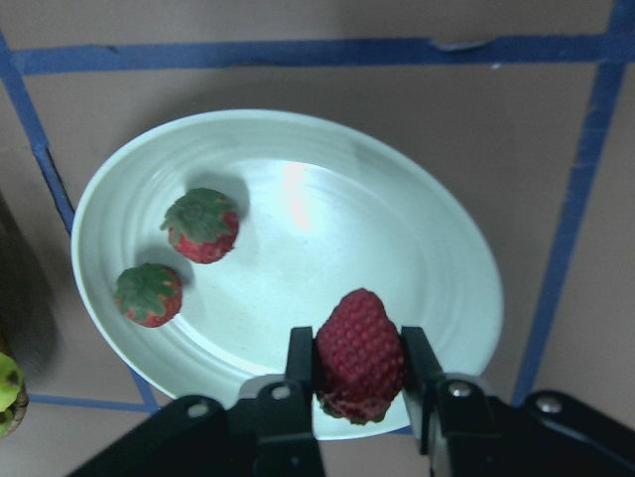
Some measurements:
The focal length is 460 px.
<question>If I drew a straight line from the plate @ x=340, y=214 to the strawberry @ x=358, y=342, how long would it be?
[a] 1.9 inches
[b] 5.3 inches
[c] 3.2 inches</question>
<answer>[c]</answer>
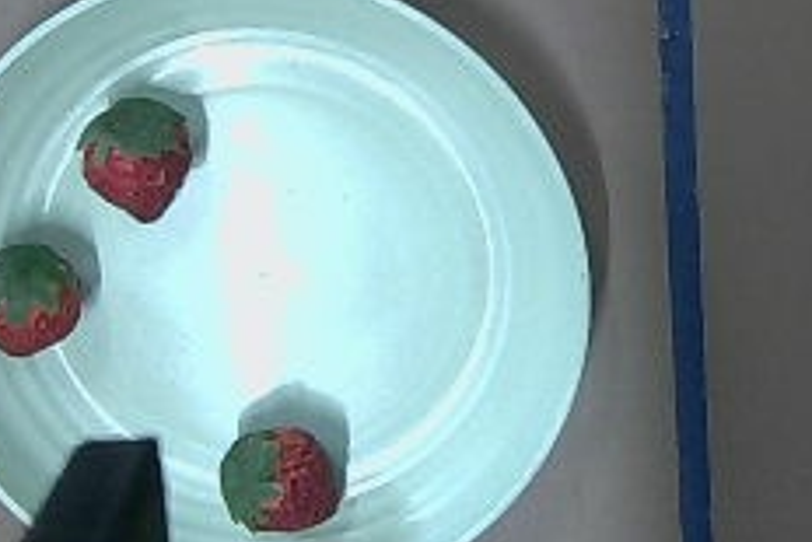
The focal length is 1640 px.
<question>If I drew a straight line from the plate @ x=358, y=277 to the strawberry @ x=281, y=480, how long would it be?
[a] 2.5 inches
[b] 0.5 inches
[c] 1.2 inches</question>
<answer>[a]</answer>
